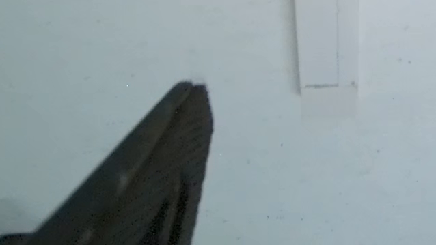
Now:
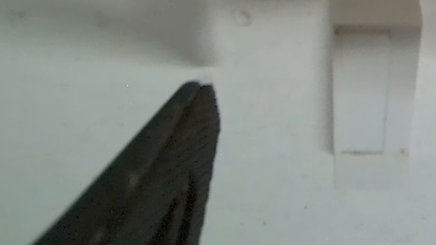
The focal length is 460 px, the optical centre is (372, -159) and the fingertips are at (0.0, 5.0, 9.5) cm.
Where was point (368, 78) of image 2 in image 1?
[323, 24]
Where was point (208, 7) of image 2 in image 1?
out of view
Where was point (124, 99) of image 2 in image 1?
[134, 54]
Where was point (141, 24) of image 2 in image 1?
out of view
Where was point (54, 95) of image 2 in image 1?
[79, 52]
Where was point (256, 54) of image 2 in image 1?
[238, 11]
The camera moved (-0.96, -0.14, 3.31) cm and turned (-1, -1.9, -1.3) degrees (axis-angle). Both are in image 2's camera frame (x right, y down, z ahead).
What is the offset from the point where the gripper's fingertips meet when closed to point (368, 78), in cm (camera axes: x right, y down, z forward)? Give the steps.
Same point in image 1: (323, 24)
Lens distortion: small
With the camera's turn undone = (323, 24) rotated by (1, 1.9, 1.3) degrees = (335, 13)
Shift in y = 13 - 78 = -65 px
Pixels from centre = 13 - (-159) = 172 px
Depth = (focal length * move down - pixels from centre * move ahead) / shift = (460 * (-0.14) - 172 * 3.31) / (-65) = (-64.4 - 569.32) / (-65) = -633.72 / (-65) = 9.7 cm
Right of the camera ~ -0.1 cm
Down from the camera ~ 4.7 cm
Offset = (right, down, depth) - fingertips = (-0.1, 4.7, 9.7) - (0.0, 5.0, 9.5) = (-0.1, -0.3, 0.2) cm
Between the fingers? yes
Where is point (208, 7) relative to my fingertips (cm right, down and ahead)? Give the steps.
Same point in image 1: out of view, so can't triangulate
Depth ~ 9.6 cm
Right of the camera ~ -3.4 cm
Down from the camera ~ 3.2 cm
Offset = (right, down, depth) - fingertips = (-3.4, 3.2, 9.6) - (0.0, 5.0, 9.5) = (-3.4, -1.8, 0.1) cm
Between the fingers? maybe
